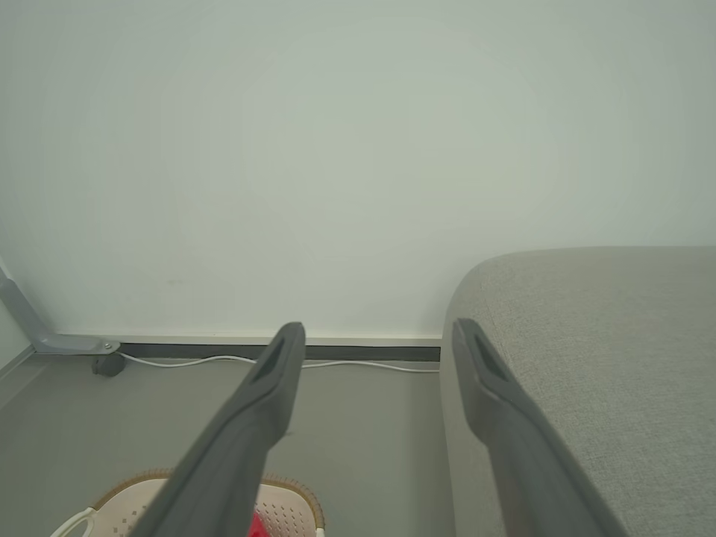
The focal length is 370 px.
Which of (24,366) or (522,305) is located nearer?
(522,305)

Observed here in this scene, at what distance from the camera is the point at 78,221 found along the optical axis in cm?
75.6

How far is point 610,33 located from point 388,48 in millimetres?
309

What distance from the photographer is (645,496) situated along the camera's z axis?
0.671ft

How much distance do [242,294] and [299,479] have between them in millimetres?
396

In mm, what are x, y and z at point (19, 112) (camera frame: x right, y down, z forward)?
(-590, -270, 660)

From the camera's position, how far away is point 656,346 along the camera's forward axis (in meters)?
0.303

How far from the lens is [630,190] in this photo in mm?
610

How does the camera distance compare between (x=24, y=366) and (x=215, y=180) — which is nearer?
(x=215, y=180)

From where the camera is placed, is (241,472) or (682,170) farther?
(682,170)

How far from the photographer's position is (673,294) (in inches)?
14.35

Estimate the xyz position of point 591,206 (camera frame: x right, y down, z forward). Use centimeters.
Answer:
(40.6, -10.9, 63.1)

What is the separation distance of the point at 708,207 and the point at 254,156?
2.590 ft

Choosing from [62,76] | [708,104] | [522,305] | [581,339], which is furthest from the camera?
[62,76]

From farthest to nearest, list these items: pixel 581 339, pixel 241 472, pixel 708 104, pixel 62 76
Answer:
pixel 62 76 > pixel 708 104 > pixel 581 339 > pixel 241 472

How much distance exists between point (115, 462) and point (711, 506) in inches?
32.62

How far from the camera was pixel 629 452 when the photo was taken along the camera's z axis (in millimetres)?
230

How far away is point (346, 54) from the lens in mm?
565

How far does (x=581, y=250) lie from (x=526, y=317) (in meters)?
0.207

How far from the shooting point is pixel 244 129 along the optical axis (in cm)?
63.6

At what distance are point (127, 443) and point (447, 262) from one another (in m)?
0.708

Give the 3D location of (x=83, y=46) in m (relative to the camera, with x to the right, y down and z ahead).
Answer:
(-0.430, -0.347, 0.601)

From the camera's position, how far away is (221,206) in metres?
0.710
